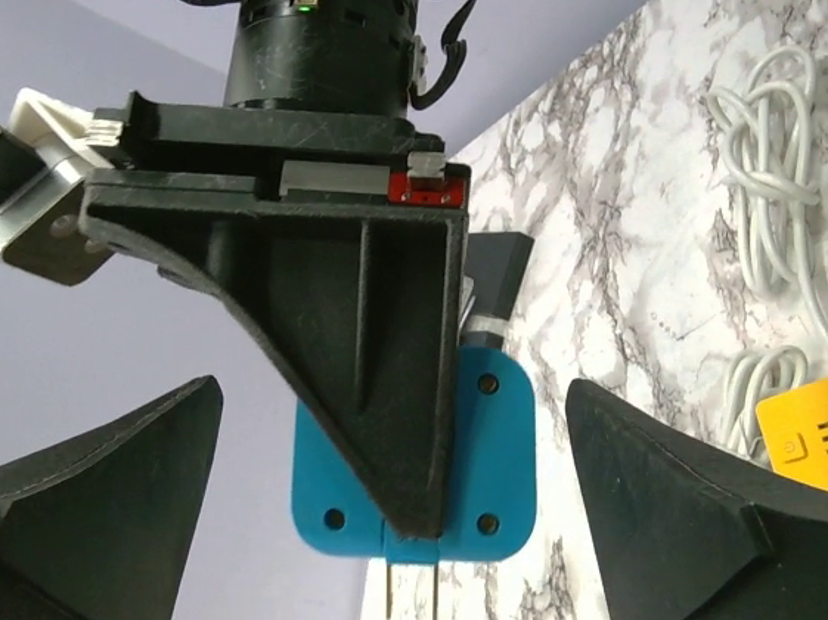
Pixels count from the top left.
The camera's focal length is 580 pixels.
The remaining forward travel before the fingers are even with the plug near (822, 430) is 0.058 m.
In the left-right direction, the plug near (822, 430) is displaced from the claw by 0.205 m right.
